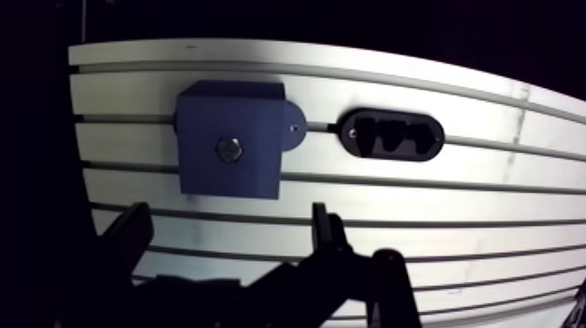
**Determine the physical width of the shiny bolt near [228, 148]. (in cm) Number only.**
1.8

